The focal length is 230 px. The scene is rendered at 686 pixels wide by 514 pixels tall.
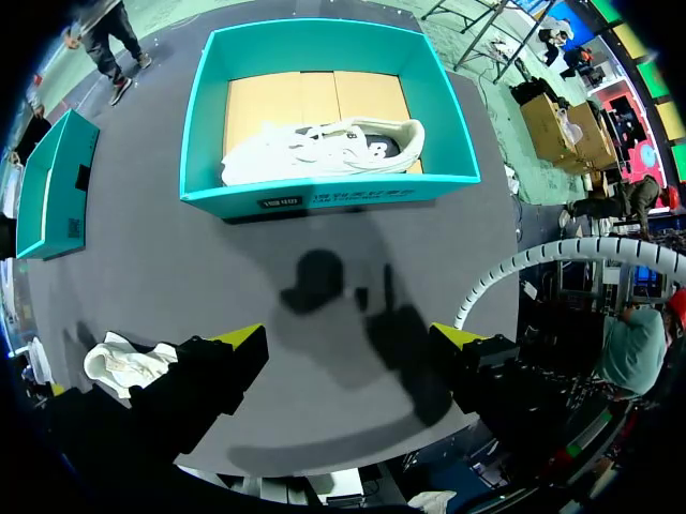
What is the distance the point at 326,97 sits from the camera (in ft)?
1.161

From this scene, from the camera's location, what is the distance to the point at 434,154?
344 millimetres

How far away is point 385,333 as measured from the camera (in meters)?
0.374

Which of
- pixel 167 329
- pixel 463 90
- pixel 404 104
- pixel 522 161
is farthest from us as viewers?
pixel 522 161

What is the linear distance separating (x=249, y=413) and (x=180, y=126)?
1.856 feet

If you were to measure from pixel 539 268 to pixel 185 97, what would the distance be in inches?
95.97

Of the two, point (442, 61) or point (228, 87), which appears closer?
point (228, 87)

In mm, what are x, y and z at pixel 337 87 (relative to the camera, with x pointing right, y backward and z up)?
(-20, -358, 305)

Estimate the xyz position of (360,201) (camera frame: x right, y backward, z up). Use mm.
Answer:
(20, -342, 68)

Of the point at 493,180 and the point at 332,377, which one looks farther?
the point at 493,180

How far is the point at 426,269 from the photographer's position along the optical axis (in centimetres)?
39.3

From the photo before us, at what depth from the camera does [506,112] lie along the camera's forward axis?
146.3 cm

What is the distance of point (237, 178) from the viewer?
0.265 m

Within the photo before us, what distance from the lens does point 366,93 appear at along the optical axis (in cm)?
36.9

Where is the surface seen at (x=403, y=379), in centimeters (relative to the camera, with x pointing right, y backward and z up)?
(10.9, -38.0, -26.1)

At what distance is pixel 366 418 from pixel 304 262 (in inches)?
13.34

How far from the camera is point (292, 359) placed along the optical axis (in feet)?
1.115

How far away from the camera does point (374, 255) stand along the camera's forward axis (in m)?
0.373

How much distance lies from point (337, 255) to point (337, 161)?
15.5cm

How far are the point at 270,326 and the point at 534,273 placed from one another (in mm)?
2092

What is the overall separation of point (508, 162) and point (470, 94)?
1393 millimetres

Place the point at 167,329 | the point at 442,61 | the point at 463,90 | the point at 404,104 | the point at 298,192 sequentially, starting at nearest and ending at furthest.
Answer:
the point at 298,192 < the point at 167,329 < the point at 404,104 < the point at 463,90 < the point at 442,61

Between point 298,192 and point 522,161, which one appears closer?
point 298,192
